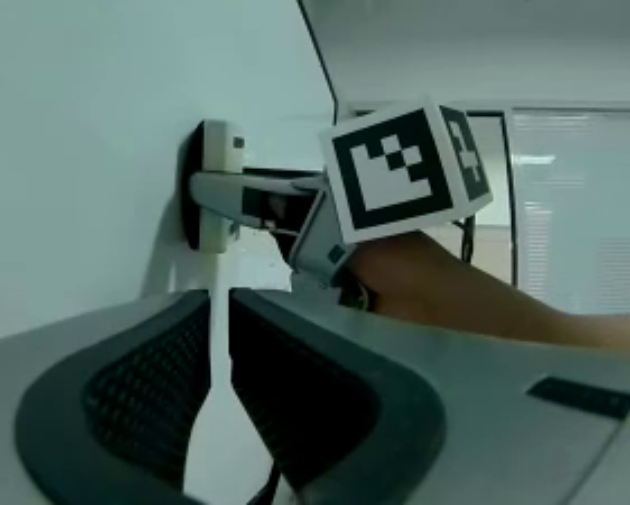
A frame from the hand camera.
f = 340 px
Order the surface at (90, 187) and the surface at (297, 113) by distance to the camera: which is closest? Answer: The surface at (90, 187).
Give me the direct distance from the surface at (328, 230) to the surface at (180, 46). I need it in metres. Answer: 0.188 metres.
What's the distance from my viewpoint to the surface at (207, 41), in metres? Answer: 0.256 metres.
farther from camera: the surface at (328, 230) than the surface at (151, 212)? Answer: No.
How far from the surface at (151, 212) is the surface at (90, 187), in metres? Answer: 0.063 metres.
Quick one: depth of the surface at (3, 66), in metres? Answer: 0.096 metres.
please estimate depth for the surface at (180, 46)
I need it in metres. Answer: 0.221 metres.
